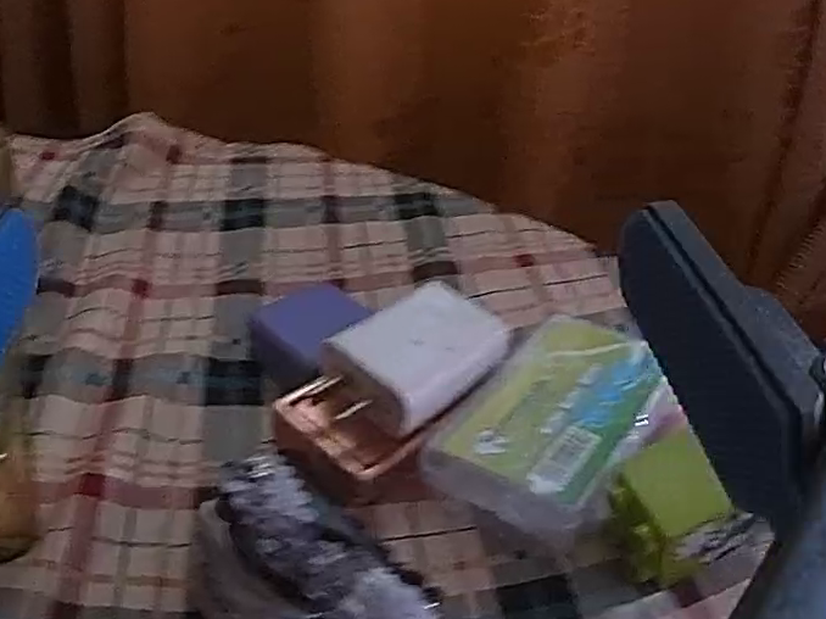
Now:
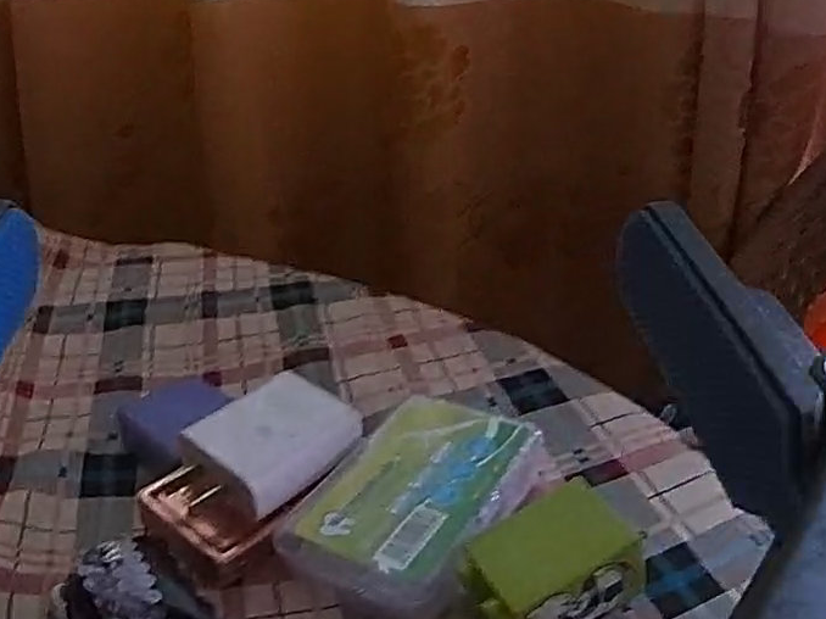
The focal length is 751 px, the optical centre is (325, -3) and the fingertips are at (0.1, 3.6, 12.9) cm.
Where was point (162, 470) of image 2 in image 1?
[298, 379]
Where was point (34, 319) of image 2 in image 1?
[149, 216]
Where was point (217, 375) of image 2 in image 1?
[344, 283]
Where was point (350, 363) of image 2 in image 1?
[479, 279]
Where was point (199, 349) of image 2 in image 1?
[322, 254]
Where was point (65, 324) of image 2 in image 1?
[180, 221]
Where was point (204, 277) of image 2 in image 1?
[323, 181]
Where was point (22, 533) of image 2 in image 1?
[143, 442]
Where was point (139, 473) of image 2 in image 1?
[265, 382]
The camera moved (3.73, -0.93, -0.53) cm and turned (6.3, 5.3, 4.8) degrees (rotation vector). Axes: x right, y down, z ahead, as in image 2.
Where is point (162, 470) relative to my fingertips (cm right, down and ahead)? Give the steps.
Match in image 1: (298, 379)
Lens distortion: too large to triangulate
Depth by eye ≈ 21.7 cm
Right of the camera ≈ -5.6 cm
Down from the camera ≈ 16.4 cm
From the fingertips = (right, down, depth) - fingertips = (-5.6, 16.4, 21.7) - (0.1, 3.6, 12.9) = (-5.7, 12.8, 8.8) cm
Between the fingers? no
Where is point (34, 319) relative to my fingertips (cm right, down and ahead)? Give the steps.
Match in image 1: (149, 216)
Lens distortion: too large to triangulate
Depth by eye ≈ 31.8 cm
Right of the camera ≈ -14.0 cm
Down from the camera ≈ 15.5 cm
From the fingertips = (right, down, depth) - fingertips = (-14.0, 15.5, 31.8) - (0.1, 3.6, 12.9) = (-14.1, 11.9, 18.9) cm
Between the fingers? no
